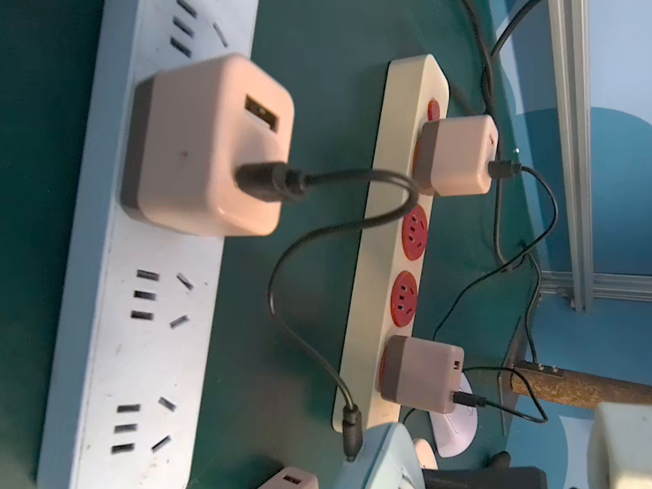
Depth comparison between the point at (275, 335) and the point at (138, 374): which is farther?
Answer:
the point at (275, 335)
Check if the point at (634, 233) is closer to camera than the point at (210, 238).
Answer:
no
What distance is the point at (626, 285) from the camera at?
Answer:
76.0 centimeters
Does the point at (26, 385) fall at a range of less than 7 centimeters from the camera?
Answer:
no
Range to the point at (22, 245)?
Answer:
14.0 centimeters
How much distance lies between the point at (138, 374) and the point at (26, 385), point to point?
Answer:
3.5 centimeters
